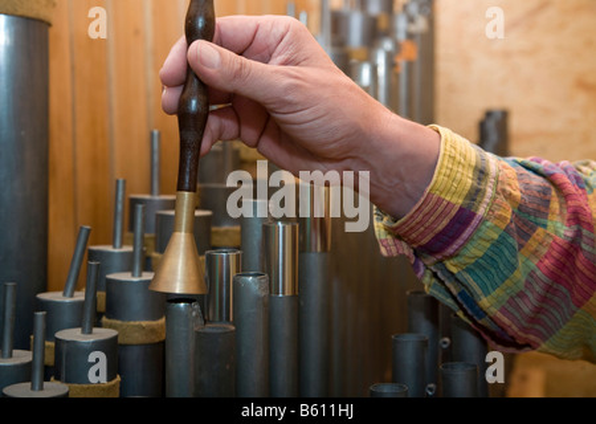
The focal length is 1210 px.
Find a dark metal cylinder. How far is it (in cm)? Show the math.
Pixel: (282, 306)
Opposite edges: (281, 221), (285, 396)
Span in the image = sqrt((285 - 281)^2 + (396 - 221)^2) = 175 px
True span ≈ 11.8 cm
Depth = focal length * true span / span in the image = 1210 * 11.8 / 175 = 81.6 cm
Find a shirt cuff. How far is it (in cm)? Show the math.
Pixel: (443, 204)
Opposite edges: (396, 255), (484, 151)
Span in the image = sqrt((484 - 396)^2 + (255 - 151)^2) = 136 px
True span ≈ 9.3 cm
Depth = focal length * true span / span in the image = 1210 * 9.3 / 136 = 82.7 cm
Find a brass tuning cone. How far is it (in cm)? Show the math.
Pixel: (182, 253)
Opposite edges: (178, 292), (187, 192)
Span in the image = sqrt((187 - 178)^2 + (292 - 192)^2) = 100 px
True span ≈ 5.3 cm
Depth = focal length * true span / span in the image = 1210 * 5.3 / 100 = 64.1 cm
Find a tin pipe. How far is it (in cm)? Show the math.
Pixel: (137, 310)
Opposite edges: (135, 206), (141, 395)
Span in the image = sqrt((141 - 135)^2 + (395 - 206)^2) = 189 px
True span ≈ 12.7 cm
Depth = focal length * true span / span in the image = 1210 * 12.7 / 189 = 81.3 cm
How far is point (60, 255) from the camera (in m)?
0.90
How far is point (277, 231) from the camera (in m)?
0.80
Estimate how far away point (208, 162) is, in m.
0.98
